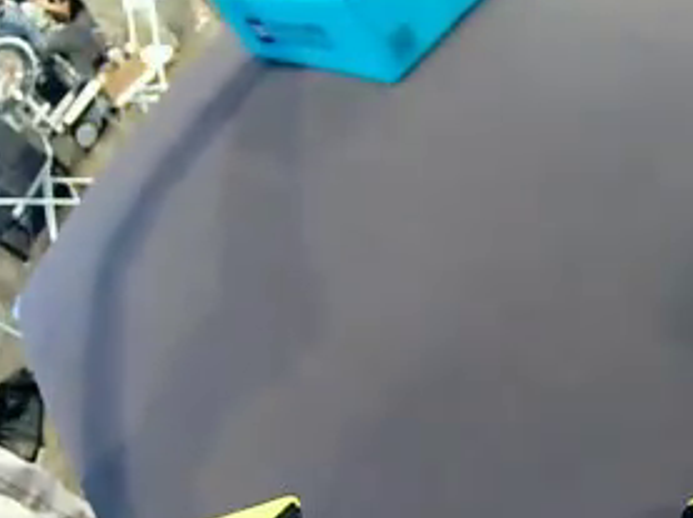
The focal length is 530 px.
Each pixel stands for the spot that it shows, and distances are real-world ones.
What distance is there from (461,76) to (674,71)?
240 millimetres

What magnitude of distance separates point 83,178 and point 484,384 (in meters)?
3.183

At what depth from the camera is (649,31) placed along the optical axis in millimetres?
481

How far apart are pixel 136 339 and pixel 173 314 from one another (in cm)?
7.6

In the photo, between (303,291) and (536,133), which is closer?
(536,133)

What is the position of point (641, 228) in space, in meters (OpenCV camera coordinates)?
(0.236, -0.029, 0.379)

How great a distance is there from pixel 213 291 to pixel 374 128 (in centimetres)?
26.1

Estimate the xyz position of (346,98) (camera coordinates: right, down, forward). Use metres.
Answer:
(-0.008, -0.205, 0.661)

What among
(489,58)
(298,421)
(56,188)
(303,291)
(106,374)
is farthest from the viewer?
(56,188)

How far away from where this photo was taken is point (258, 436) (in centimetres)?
47.4

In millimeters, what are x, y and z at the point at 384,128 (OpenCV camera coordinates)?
(38, -149, 593)

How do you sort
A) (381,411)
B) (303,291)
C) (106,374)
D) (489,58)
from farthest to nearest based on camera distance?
(106,374) > (489,58) > (303,291) > (381,411)

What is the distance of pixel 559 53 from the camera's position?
1.720ft

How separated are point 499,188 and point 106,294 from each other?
591 mm

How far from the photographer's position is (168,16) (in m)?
3.118

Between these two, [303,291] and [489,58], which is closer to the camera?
[303,291]

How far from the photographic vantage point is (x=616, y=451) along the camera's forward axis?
30.9 centimetres

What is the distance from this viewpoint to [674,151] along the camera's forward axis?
39.7cm

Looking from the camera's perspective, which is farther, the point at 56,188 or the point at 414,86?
the point at 56,188

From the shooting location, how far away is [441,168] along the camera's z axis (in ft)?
1.698

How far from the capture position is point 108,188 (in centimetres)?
92.3

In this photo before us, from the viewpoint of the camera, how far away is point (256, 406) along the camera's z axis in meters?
0.492

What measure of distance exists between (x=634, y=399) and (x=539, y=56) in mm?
397
